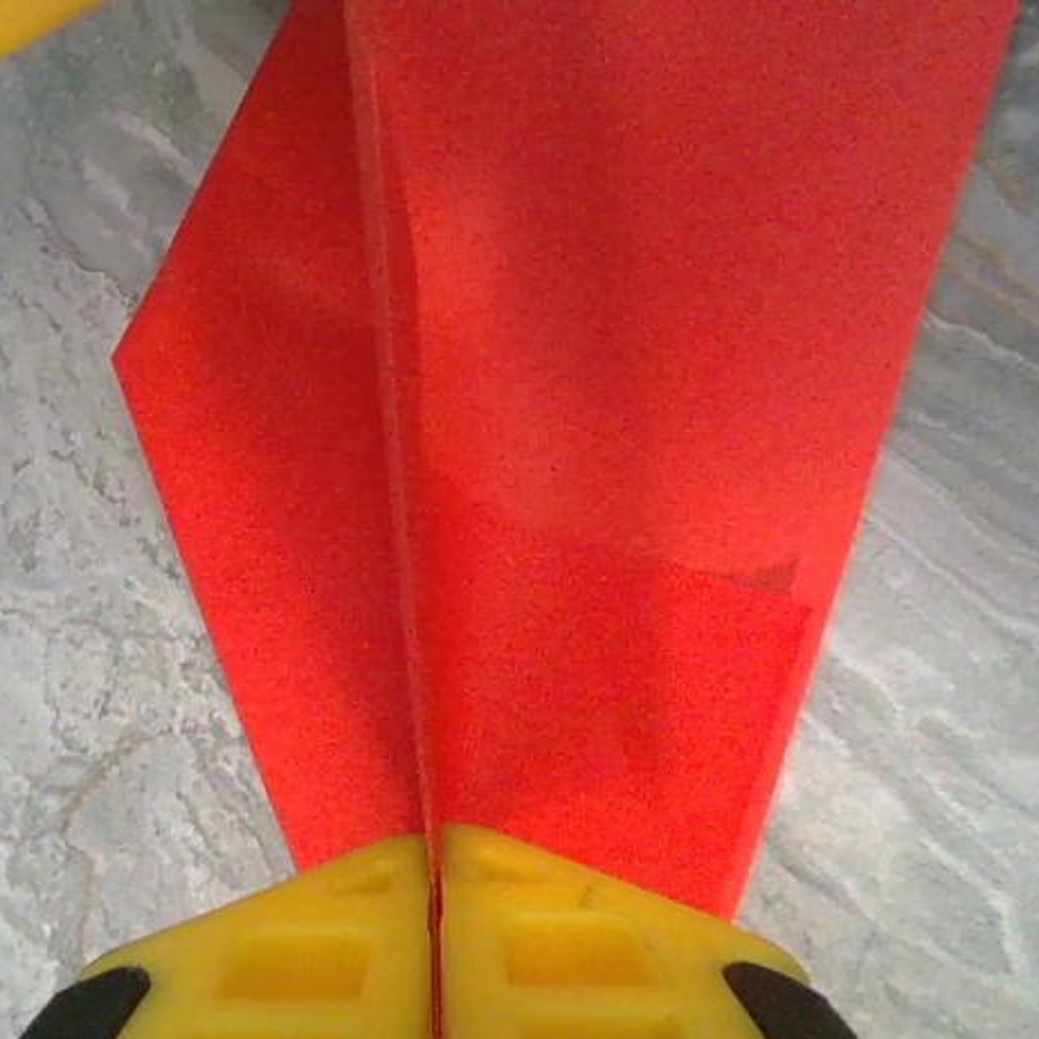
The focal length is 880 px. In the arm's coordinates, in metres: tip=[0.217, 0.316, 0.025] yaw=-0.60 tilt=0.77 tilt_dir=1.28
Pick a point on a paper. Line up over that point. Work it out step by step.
Paper: pixel (626, 338)
Going straight down, the gripper lands at: (454, 868)
Offset right in the image ≈ 0.024 m
Offset up in the image ≈ 0.061 m
Image right, in the arm's axes = (cos(yaw), sin(yaw)) = (cos(-0.60), sin(-0.60)) = (0.825, -0.565)
Image up, in the arm's axes = (-sin(yaw), cos(yaw)) = (0.565, 0.825)
Move = offset right * image right + offset up * image up = 0.024 * (0.825, -0.565) + 0.061 * (0.565, 0.825) = (0.054, 0.037) m
Goal = tip + move = (0.217, 0.316) + (0.054, 0.037) = (0.271, 0.353) m
Distance to move = sqrt(0.054^2 + 0.037^2) = 0.065 m
Already lined up (within 0.02 m)? 0.065 >= 0.02, so no
